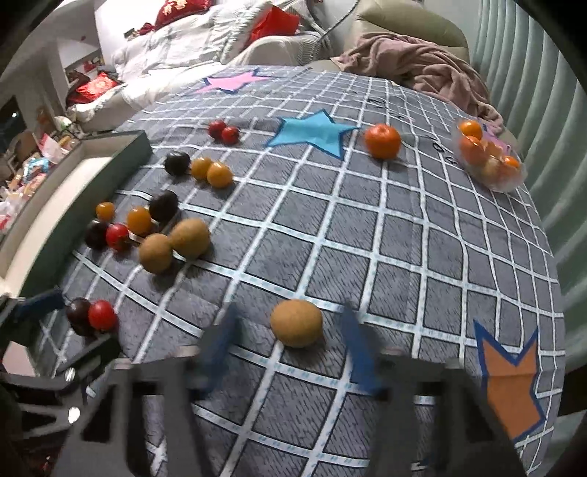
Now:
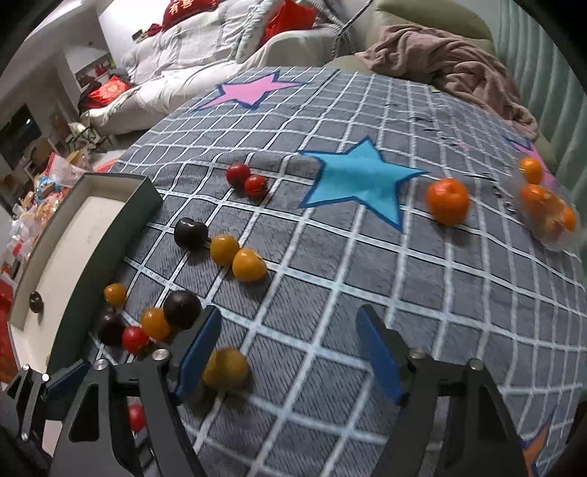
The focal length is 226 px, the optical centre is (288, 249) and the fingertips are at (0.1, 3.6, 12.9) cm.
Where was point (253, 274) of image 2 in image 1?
[222, 177]
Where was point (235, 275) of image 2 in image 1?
[208, 182]
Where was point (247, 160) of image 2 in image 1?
[225, 121]
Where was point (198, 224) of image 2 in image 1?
[183, 154]
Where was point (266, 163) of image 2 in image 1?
[240, 122]
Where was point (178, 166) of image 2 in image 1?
[169, 128]
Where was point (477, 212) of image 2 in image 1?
[415, 156]
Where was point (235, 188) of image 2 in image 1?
[214, 139]
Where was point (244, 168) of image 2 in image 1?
[222, 123]
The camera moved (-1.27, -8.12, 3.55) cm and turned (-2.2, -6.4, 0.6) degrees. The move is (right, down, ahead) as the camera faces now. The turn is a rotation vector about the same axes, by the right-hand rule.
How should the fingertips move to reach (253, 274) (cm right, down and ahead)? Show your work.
In image 1: (222, 177)
Lens distortion: small
Corrected for the turn = (222, 177) rotated by (2.2, 6.4, -0.6) degrees = (247, 170)
Parallax in y = 170 - 274 = -104 px
Pixels from centre = 170 - 249 = -79 px
Depth = (focal length * move down - pixels from centre * move ahead) / parallax = (226 * (-8.12) - (-79) * 3.55) / (-104) = (-1835.12 - (-280.45)) / (-104) = -1554.67 / (-104) = 14.9 cm
Right of the camera = (x - centre x) * depth / focal length = (253 - 288) * 14.9 / 226 = -2.3 cm
Down from the camera = (y - centre y) * depth / focal length = (274 - 249) * 14.9 / 226 = 1.6 cm
Offset = (right, down, depth) - fingertips = (-2.3, 1.6, 14.9) - (0.1, 3.6, 12.9) = (-2.4, -2.0, 2.0) cm
Between the fingers? no
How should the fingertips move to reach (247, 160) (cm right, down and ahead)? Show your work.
In image 1: (225, 121)
Lens distortion: too large to triangulate
Depth ~ 21.0 cm
Right of the camera ~ -4.1 cm
Down from the camera ~ -8.9 cm
Offset = (right, down, depth) - fingertips = (-4.1, -8.9, 21.0) - (0.1, 3.6, 12.9) = (-4.2, -12.5, 8.1) cm
Between the fingers? no
